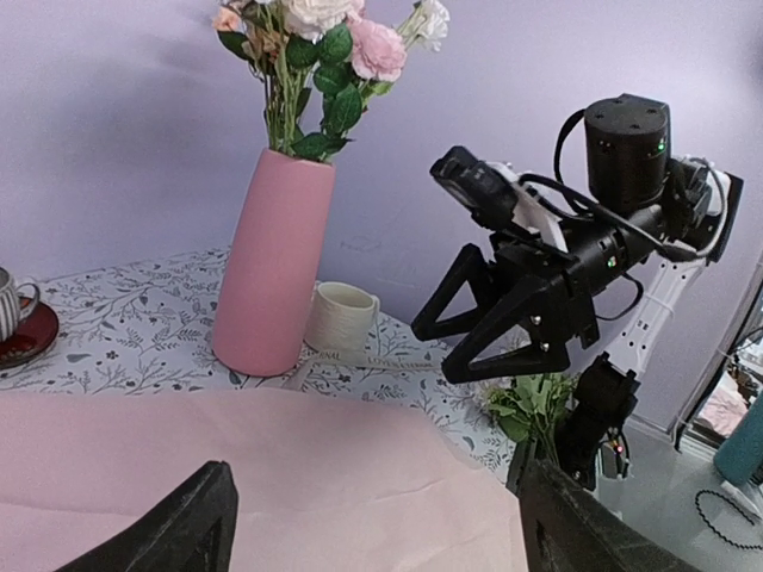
tool tip to the leaf at (335, 47) = 0.36m
finger alignment to the pink rose at (379, 54) = right: 0.00m; up: 0.13m
the vase at (271, 271) fingertip range = 0.37m
